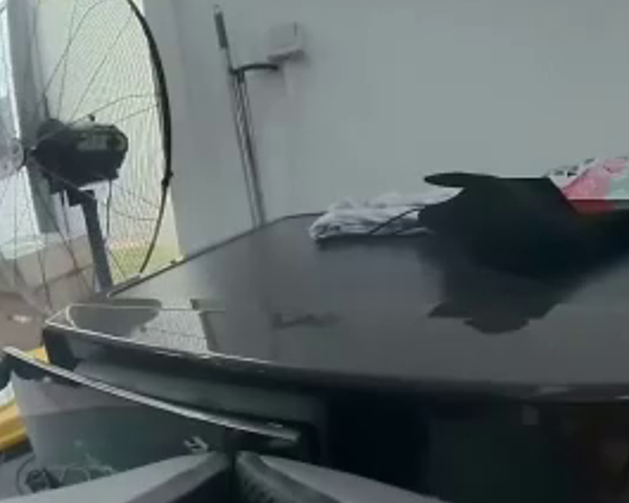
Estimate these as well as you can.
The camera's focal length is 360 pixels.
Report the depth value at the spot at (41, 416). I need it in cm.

Approximately 13.0 cm.

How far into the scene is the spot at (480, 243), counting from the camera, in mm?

Approximately 257 mm.

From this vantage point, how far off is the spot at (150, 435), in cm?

Approximately 12.1 cm.

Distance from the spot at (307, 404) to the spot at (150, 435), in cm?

Approximately 6.4 cm.

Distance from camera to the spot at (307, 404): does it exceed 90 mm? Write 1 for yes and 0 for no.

1

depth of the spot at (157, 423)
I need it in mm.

Approximately 119 mm.

